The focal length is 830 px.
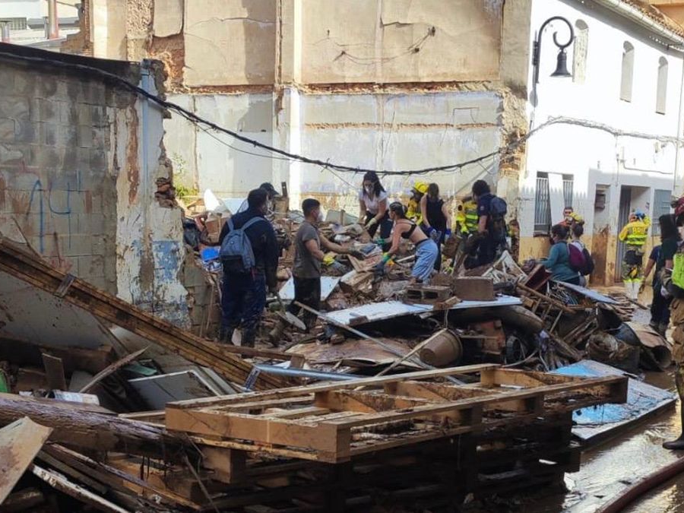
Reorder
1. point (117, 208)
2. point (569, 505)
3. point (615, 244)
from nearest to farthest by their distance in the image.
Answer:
1. point (569, 505)
2. point (117, 208)
3. point (615, 244)

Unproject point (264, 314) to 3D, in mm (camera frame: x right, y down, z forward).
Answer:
(-917, 682, 9885)

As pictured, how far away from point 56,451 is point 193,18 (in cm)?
1582

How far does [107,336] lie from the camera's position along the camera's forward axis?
20.4ft

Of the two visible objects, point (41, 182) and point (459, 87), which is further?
point (459, 87)

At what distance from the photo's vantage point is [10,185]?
26.4 feet

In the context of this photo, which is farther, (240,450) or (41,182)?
(41,182)

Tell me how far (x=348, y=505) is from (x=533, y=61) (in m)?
12.8

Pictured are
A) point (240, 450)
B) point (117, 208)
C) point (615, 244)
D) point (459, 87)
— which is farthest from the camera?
point (615, 244)

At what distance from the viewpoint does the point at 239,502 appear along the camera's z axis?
4202mm

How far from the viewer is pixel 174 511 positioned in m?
4.20

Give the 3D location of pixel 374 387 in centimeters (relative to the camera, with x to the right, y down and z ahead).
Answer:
(21, 85, 536)

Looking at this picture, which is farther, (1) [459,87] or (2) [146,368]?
(1) [459,87]

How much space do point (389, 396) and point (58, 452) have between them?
1.85 m

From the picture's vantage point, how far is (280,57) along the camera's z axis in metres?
17.4

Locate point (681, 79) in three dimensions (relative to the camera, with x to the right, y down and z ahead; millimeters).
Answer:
(9000, -4699, 21726)

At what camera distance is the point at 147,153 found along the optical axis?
934 cm

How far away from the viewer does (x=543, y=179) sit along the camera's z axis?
55.5ft

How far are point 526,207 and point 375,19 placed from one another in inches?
192

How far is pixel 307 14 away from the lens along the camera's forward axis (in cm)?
1741

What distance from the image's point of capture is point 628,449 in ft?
22.0

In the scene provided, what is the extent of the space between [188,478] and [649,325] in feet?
29.5

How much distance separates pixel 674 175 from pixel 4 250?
20.1m
